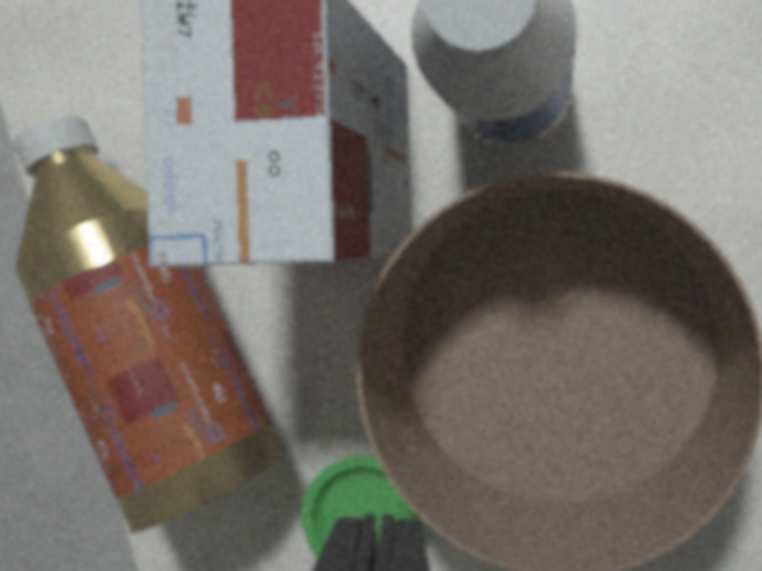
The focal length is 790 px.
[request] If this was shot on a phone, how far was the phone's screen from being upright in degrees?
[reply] 76 degrees
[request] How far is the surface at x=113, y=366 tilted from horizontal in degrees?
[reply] 6 degrees
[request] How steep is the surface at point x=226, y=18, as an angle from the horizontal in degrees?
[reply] 0 degrees
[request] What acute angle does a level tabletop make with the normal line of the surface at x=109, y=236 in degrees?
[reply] 53 degrees
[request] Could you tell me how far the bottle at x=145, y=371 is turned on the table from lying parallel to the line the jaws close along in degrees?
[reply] 64 degrees
